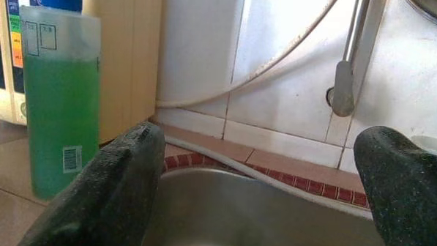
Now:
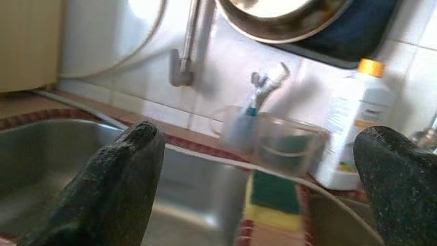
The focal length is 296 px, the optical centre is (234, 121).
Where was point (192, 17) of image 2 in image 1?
[360, 10]
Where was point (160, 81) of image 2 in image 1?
[296, 105]
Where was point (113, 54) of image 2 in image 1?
[228, 73]
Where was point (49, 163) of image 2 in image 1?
[165, 232]
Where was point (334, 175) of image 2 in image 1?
out of view
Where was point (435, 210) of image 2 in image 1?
on the gripper
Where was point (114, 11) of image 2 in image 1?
[230, 14]
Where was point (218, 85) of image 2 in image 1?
[388, 107]
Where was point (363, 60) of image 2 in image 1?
out of view
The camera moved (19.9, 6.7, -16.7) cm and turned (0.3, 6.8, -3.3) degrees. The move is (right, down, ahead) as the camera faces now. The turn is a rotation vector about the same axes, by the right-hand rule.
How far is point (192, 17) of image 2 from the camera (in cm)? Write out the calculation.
In image 1: (360, 10)
Lens distortion: small
With the camera's turn undone = (360, 10) rotated by (-0.3, -6.8, 3.3) degrees = (326, 23)
Parallax in x = 326 − 192 = 134 px
Pixels from centre = 326 − 234 = 92 px
Depth = (focal length × move right − pixels from centre × move ahead) / parallax = (296 × 19.9 − 92 × (-16.7)) / 134 = (5890.4 − (-1536.4)) / 134 = 7426.8 / 134 = 55.4 cm
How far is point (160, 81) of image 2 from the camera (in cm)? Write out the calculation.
In image 1: (296, 105)
Lens distortion: small
With the camera's turn undone = (296, 105) rotated by (-0.3, -6.8, 3.3) degrees = (261, 109)
Parallax in x = 261 − 160 = 101 px
Pixels from centre = 261 − 234 = 27 px
Depth = (focal length × move right − pixels from centre × move ahead) / parallax = (296 × 19.9 − 27 × (-16.7)) / 101 = (5890.4 − (-450.9)) / 101 = 6341.3 / 101 = 62.8 cm
